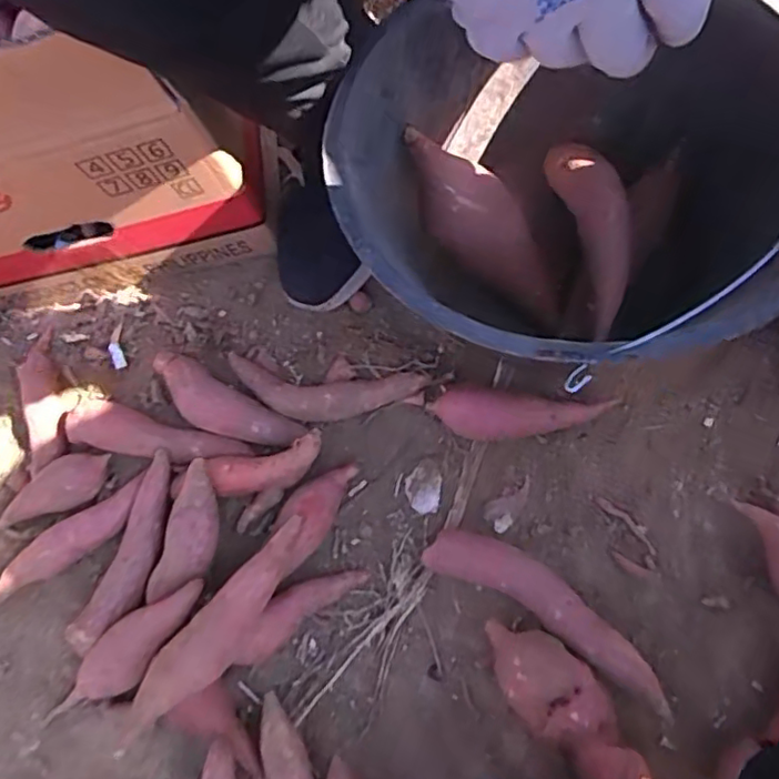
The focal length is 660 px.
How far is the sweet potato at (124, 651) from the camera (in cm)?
46.8
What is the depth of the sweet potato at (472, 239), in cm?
51.3
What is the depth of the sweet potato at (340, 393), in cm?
54.0
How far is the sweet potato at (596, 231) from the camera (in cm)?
49.5
